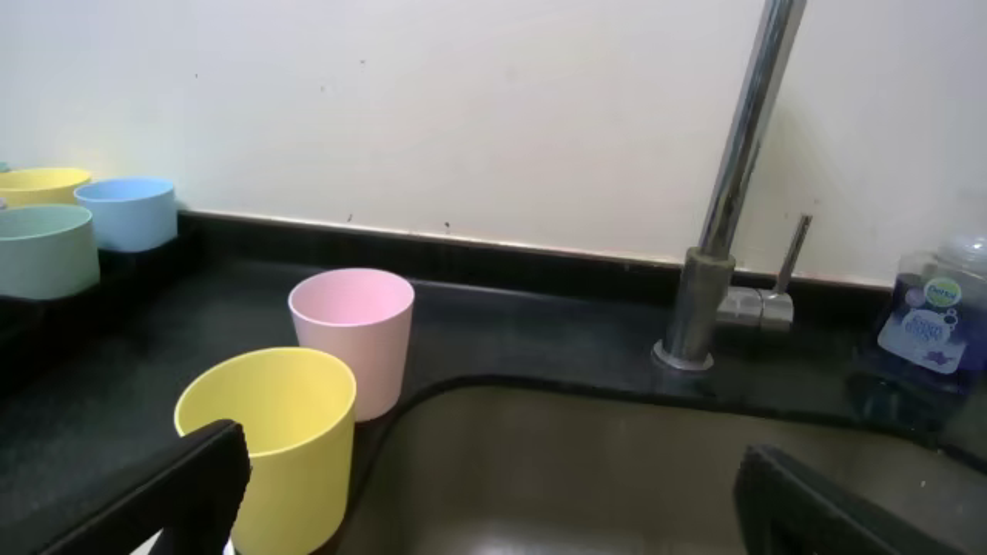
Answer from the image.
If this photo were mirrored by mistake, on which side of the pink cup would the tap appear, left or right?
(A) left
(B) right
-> A
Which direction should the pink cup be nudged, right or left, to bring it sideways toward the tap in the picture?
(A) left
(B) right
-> B
